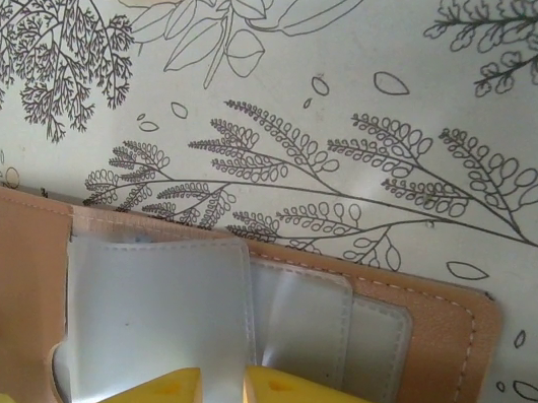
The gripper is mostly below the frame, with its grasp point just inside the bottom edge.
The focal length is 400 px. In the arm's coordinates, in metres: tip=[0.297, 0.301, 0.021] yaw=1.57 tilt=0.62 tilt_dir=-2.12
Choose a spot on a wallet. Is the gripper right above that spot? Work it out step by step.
Wallet: pixel (18, 230)
Spot straight below the gripper: (230, 380)
Offset right in the image ≈ -0.080 m
Offset up in the image ≈ 0.033 m
Image right, in the arm's axes = (cos(yaw), sin(yaw)) = (cos(1.57), sin(1.57)) = (0.001, 1.000)
Image up, in the arm's axes = (-sin(yaw), cos(yaw)) = (-1.000, 0.001)
Move = offset right · image right + offset up · image up = -0.080 · (0.001, 1.000) + 0.033 · (-1.000, 0.001) = (-0.033, -0.080) m
Goal = tip + move = (0.297, 0.301) + (-0.033, -0.080) = (0.264, 0.221) m
Length of the move = √((-0.033)² + (-0.080)²) = 0.087 m
Lined up (within 0.02 m)? 0.087 ≥ 0.02, so no
